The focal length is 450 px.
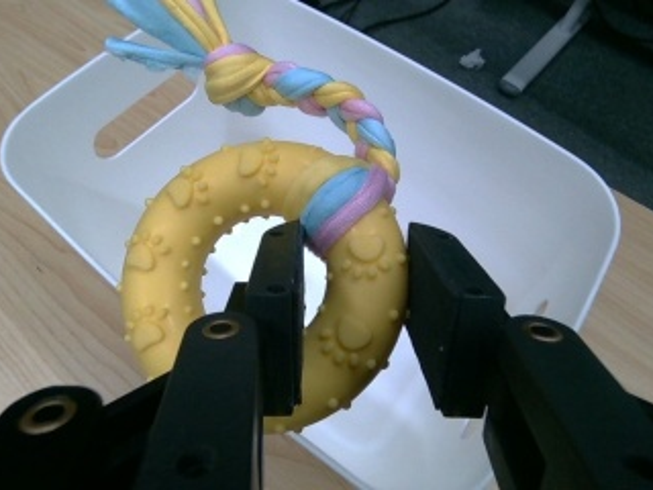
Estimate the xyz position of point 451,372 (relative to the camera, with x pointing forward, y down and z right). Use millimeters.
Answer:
(77, 22, 22)

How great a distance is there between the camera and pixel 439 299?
0.080 metres

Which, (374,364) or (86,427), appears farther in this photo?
(374,364)

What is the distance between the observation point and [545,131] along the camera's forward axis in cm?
129.5

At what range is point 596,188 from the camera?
20.8 cm

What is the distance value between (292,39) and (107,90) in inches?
4.56

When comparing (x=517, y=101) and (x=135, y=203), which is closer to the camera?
(x=135, y=203)

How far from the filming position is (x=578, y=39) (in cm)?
146.8

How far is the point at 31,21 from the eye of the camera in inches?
17.32

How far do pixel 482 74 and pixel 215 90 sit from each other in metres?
1.465

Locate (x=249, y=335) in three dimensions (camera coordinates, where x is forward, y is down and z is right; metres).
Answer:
(0.069, 0.014, -0.012)

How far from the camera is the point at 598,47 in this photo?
4.780ft

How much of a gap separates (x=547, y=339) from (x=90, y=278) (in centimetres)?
33.3

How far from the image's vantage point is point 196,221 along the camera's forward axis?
4.23 inches

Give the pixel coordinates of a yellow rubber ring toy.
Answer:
[194,297]

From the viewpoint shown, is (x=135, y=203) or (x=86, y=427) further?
(x=135, y=203)

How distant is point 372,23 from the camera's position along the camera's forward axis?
146.7 cm

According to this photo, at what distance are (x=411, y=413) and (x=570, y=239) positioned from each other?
0.147m
